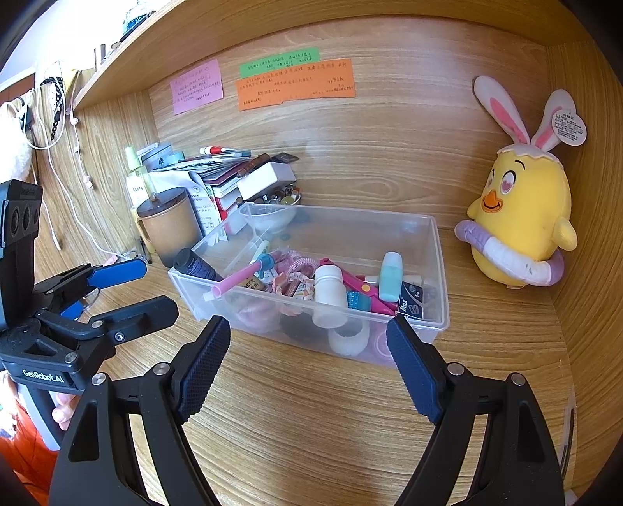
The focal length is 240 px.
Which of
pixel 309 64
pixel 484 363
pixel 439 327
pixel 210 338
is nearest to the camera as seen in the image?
pixel 210 338

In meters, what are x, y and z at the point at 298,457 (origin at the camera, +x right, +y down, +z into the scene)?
(-0.007, 0.153, 0.137)

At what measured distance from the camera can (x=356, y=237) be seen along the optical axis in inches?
11.86

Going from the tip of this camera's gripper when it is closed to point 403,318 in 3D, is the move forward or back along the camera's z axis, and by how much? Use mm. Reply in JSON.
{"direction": "back", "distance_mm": 23}

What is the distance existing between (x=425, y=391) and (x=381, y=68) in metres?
0.370

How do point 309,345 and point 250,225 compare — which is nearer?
point 309,345

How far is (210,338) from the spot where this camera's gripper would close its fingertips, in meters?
0.056

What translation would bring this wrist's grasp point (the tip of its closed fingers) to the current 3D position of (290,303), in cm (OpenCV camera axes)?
(-1.3, -0.3, 4.7)

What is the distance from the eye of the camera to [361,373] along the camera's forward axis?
0.639ft

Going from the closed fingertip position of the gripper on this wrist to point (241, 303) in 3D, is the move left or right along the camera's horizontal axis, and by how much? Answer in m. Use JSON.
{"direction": "left", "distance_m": 0.058}

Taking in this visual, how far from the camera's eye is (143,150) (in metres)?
0.415

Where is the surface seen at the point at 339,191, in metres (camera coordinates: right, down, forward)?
(0.055, -0.114, 0.397)

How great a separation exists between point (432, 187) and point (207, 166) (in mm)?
352

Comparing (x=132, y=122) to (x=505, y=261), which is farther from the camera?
(x=132, y=122)

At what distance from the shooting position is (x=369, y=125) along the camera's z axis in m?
0.314

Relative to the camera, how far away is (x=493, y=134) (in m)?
0.236

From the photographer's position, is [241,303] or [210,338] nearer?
[210,338]

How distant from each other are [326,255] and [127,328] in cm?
27.3

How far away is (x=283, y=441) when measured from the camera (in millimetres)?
150

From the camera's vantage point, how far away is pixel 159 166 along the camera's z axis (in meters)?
0.418

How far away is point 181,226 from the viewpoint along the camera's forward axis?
330mm

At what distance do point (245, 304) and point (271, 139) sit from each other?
1.008 feet

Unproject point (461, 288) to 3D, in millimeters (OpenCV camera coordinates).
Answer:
(192, 37, 252)

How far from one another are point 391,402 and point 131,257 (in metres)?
0.509

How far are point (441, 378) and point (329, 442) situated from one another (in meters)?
0.133

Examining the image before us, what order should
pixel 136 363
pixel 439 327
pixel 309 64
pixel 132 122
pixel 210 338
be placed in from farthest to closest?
pixel 132 122 > pixel 309 64 > pixel 136 363 > pixel 439 327 > pixel 210 338

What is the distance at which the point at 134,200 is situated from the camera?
349mm
